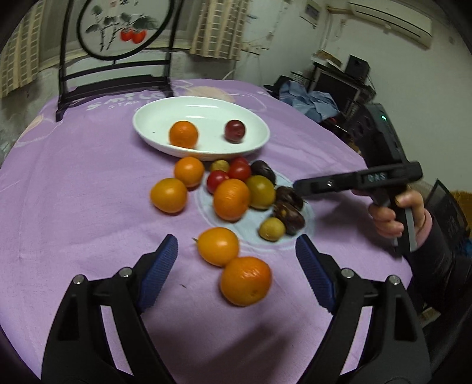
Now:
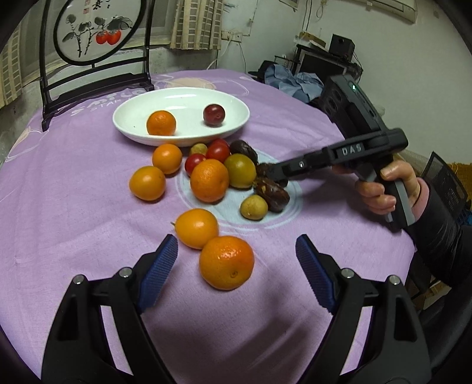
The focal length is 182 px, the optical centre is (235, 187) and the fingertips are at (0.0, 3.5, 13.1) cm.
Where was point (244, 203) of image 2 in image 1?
[263, 224]
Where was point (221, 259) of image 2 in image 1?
[245, 279]
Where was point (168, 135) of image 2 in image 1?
[190, 147]
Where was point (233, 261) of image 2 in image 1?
[255, 281]
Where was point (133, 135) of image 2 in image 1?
[153, 141]
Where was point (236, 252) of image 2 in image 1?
[259, 273]
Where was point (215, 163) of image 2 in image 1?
[239, 184]
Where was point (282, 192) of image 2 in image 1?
[300, 217]
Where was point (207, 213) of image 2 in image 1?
[230, 232]
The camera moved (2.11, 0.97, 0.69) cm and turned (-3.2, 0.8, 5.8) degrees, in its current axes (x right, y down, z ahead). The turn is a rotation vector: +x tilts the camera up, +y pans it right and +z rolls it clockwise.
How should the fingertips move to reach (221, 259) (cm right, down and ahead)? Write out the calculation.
Same point in image 1: (245, 279)
Lens distortion: too large to triangulate
Depth by eye ≈ 11.9 cm
Right of the camera ≈ -1.0 cm
Down from the camera ≈ 5.0 cm
From the fingertips = (right, down, depth) − fingertips = (-1.0, 5.0, 11.9) − (0.0, 3.5, 13.1) = (-1.0, 1.5, -1.2) cm
Would the fingertips close on that exact spot? maybe
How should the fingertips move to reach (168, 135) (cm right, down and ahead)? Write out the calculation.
Same point in image 1: (190, 147)
Lens distortion: too large to triangulate
Depth by eye ≈ 24.3 cm
Right of the camera ≈ -9.8 cm
Down from the camera ≈ -7.5 cm
From the fingertips = (right, down, depth) − fingertips = (-9.8, -7.5, 24.3) − (0.0, 3.5, 13.1) = (-9.8, -11.0, 11.2) cm
Would the fingertips close on that exact spot? no
